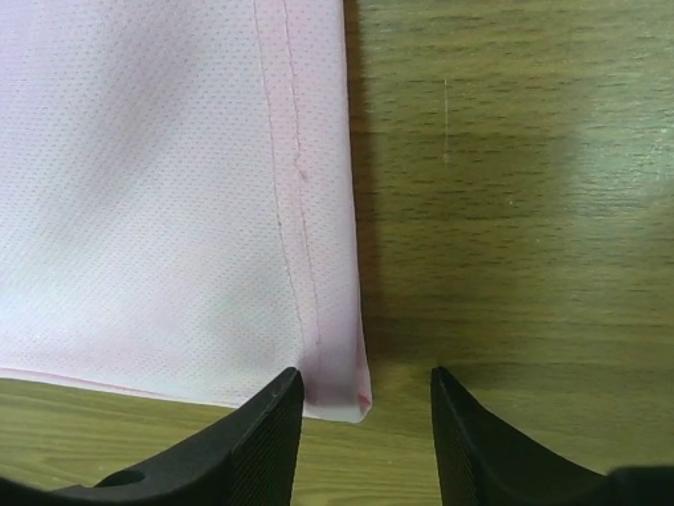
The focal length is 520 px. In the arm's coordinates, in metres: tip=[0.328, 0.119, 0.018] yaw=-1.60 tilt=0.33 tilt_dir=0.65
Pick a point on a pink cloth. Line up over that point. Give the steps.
Pink cloth: pixel (156, 215)
Spot straight below the gripper: (366, 370)
Offset right in the image ~ -0.055 m
Offset up in the image ~ 0.044 m
Image right, in the arm's axes = (cos(yaw), sin(yaw)) = (cos(-1.60), sin(-1.60)) = (-0.029, -1.000)
Image up, in the arm's axes = (-sin(yaw), cos(yaw)) = (1.000, -0.029)
Move = offset right * image right + offset up * image up = -0.055 * (-0.029, -1.000) + 0.044 * (1.000, -0.029) = (0.046, 0.054) m
Goal = tip + move = (0.328, 0.119) + (0.046, 0.054) = (0.374, 0.173) m
Distance to move = sqrt(0.046**2 + 0.054**2) = 0.071 m
Lined up before the move (within 0.02 m)? 0.071 >= 0.02, so no
